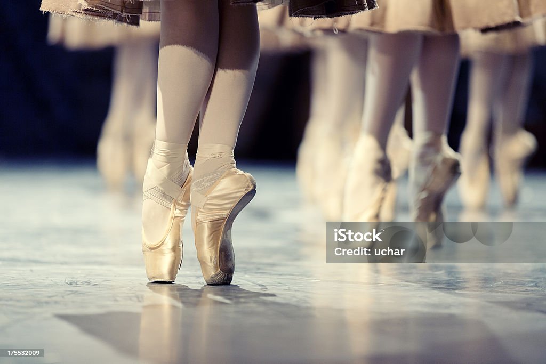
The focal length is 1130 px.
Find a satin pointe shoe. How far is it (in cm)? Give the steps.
Pixel: (171, 240)
Edge pixels: (151, 159), (162, 281)
Span in the image = √((162 - 151)² + (281 - 159)²) = 122 px
Physical span ≈ 22.5 cm
Distance = focal length · physical span / span in the image = 1130 · 22.5 / 122 = 208.4 cm
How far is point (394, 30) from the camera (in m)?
2.412
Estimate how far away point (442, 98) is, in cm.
257.4
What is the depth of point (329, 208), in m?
3.009
